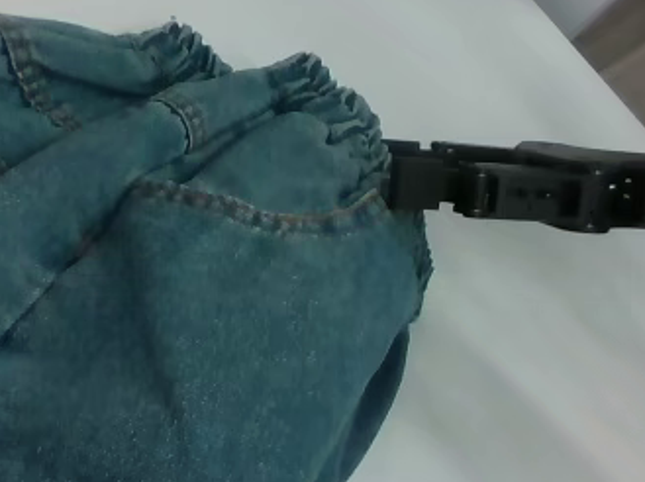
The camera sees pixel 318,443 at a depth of 33 centimeters.
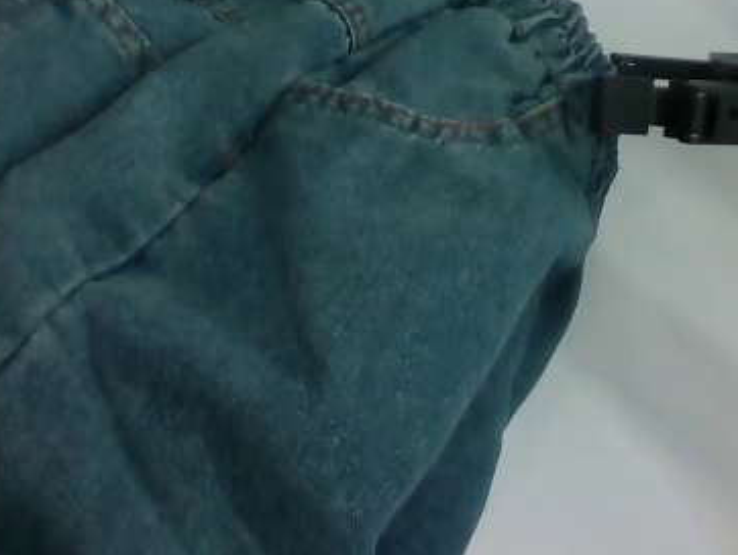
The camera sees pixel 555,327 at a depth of 41 centimeters.
